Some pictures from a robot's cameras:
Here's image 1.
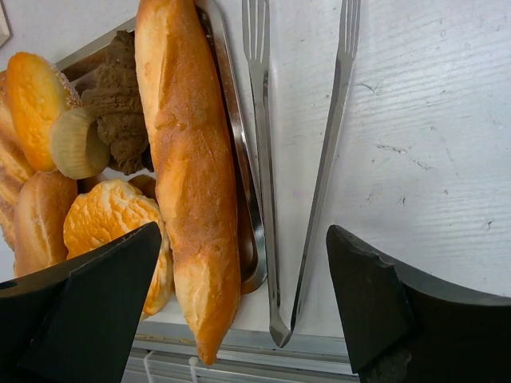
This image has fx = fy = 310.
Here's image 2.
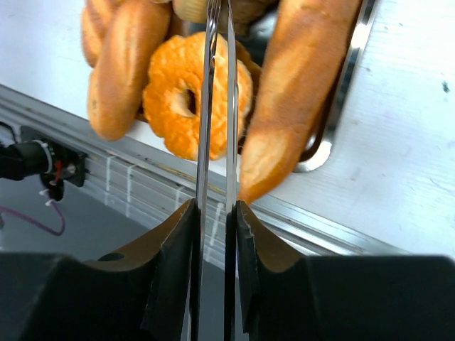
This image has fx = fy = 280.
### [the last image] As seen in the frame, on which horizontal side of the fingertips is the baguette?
right

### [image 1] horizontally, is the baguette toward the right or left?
left

